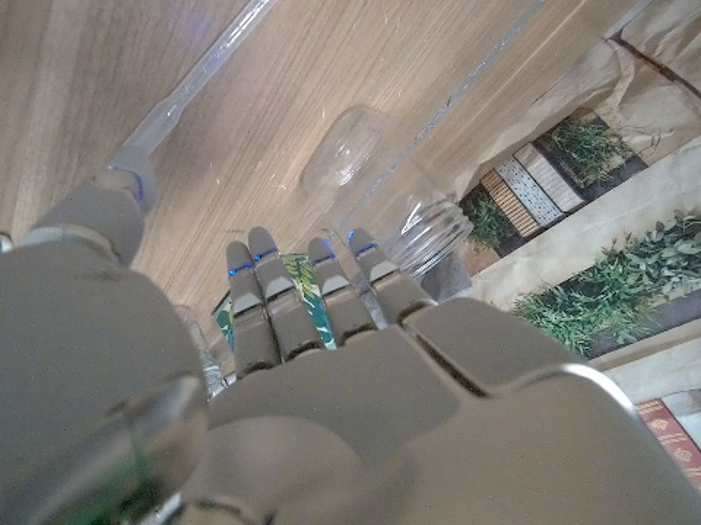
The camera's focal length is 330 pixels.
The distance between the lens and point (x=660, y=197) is 0.517 m.
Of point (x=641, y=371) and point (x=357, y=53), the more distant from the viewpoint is point (x=641, y=371).
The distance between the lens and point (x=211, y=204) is 0.251 m.
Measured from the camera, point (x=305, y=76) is 0.219 m away.
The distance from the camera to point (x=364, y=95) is 0.276 m.
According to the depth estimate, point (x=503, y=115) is 0.545 m from the camera.
